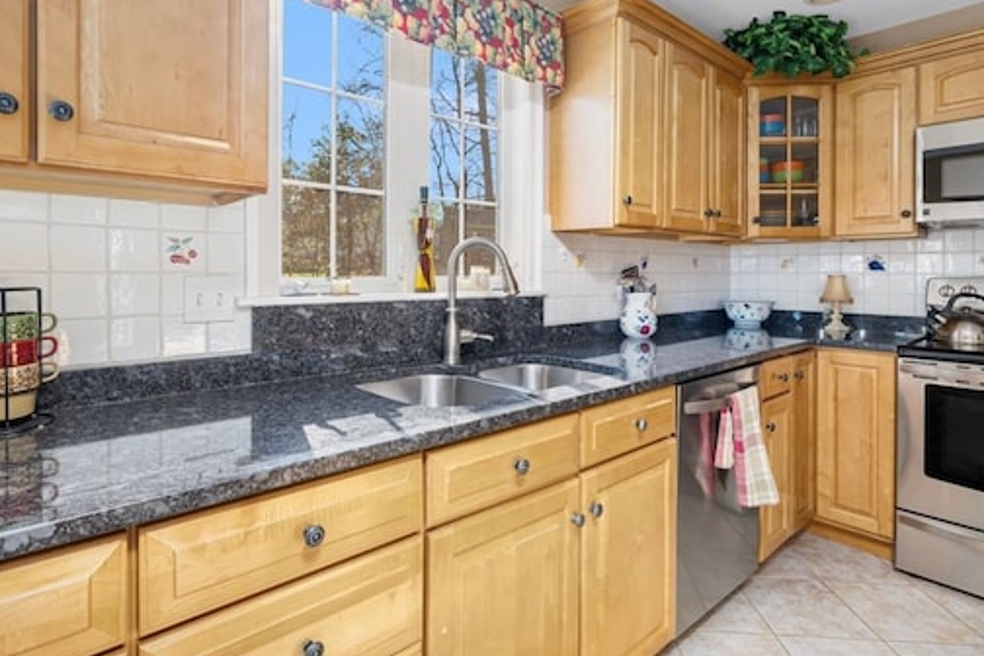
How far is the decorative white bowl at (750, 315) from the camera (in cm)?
303.9
